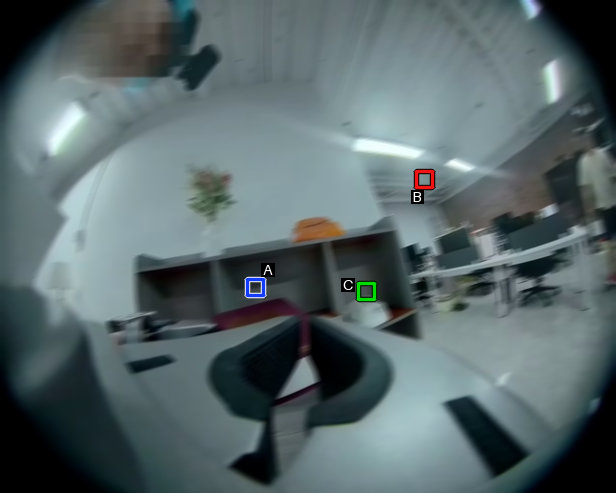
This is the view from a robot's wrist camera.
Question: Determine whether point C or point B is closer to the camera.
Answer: Point C is the nearer one.

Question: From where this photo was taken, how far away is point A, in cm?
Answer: About 46.5 cm.

